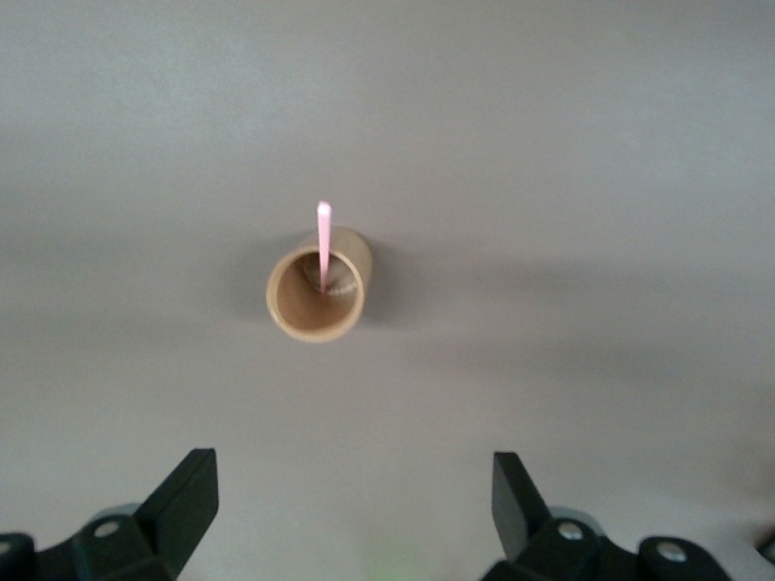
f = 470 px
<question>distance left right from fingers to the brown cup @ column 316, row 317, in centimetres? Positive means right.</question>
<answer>-5.8</answer>
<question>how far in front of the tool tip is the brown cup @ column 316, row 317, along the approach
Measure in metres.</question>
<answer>0.292</answer>
